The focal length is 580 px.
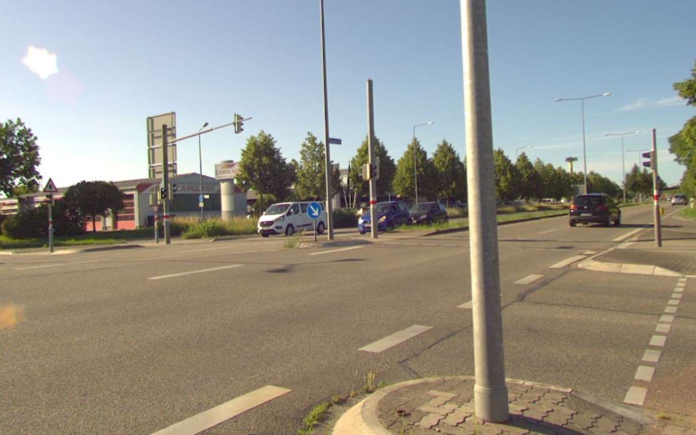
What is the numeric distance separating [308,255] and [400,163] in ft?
202

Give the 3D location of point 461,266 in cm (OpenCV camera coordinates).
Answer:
(266, 112, 1420)

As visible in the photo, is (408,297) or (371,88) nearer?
(408,297)

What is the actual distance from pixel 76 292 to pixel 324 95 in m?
12.4

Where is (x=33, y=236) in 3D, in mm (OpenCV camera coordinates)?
(-25516, 1516, 44585)

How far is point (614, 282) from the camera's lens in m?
11.0

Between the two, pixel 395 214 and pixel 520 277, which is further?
pixel 395 214

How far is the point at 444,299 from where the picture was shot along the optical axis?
9.41 meters

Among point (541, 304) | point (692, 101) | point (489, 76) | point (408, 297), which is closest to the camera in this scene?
point (489, 76)

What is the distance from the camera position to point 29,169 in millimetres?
48734

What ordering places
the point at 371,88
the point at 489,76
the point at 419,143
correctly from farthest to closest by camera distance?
the point at 419,143, the point at 371,88, the point at 489,76

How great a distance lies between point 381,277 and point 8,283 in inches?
314

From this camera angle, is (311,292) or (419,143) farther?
(419,143)

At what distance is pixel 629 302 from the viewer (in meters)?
8.99

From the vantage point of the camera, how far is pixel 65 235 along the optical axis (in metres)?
44.9

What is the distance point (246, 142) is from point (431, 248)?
32.8 meters

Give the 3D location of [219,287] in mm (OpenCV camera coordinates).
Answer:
(-2491, 1318, 10994)

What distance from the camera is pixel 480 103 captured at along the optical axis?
354 centimetres

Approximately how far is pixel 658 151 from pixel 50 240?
140ft

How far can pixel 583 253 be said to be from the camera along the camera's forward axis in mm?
17639

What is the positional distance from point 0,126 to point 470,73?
56169 mm

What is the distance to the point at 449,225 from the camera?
104 ft

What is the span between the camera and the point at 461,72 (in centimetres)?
354
